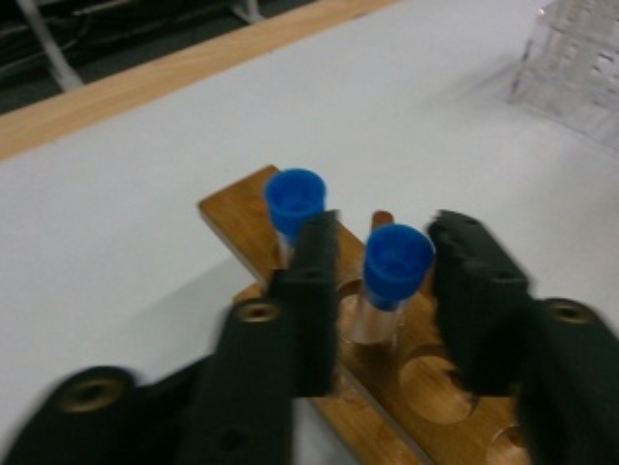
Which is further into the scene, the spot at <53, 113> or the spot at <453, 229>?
Seen from the camera, of the spot at <53, 113> and the spot at <453, 229> the further one is the spot at <53, 113>.

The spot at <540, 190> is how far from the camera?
The distance between the lens and the spot at <540, 190> is 27.3 cm.

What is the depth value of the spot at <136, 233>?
The spot at <136, 233> has a depth from the camera of 26.9 cm.

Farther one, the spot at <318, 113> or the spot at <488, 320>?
Of the two, the spot at <318, 113> and the spot at <488, 320>, the farther is the spot at <318, 113>.

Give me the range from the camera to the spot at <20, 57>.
The depth at the spot at <20, 57> is 165.3 cm.

